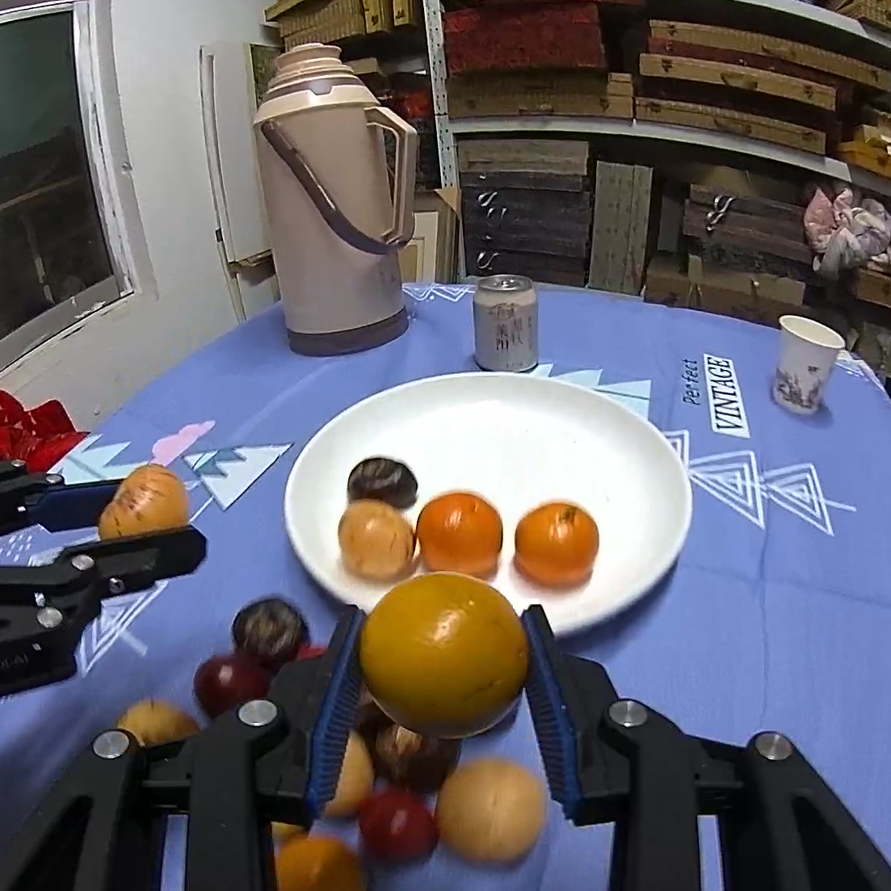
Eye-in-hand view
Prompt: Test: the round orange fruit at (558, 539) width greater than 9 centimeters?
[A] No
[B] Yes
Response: A

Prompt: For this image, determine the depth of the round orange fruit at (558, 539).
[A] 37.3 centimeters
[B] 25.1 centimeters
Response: B

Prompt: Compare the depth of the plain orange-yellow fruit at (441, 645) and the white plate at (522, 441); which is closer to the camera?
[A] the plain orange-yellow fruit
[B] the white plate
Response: A

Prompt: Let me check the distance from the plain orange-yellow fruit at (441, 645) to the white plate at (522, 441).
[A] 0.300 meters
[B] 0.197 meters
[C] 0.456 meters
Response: A

